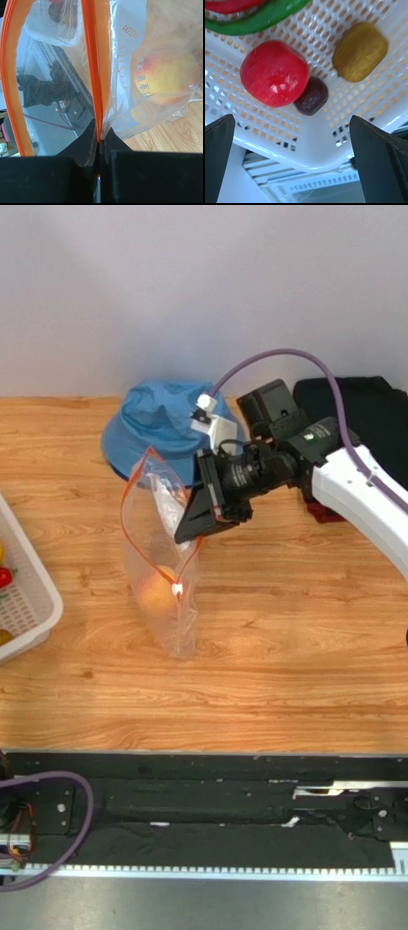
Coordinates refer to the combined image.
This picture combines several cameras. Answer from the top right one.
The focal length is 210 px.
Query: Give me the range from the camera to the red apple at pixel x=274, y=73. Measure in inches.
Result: 8.4 inches
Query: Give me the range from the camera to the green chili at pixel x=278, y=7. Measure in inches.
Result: 8.5 inches
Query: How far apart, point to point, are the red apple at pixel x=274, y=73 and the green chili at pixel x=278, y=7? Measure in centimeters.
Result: 7.0 centimeters
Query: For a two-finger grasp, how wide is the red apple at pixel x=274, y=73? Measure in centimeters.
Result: 7.3 centimeters
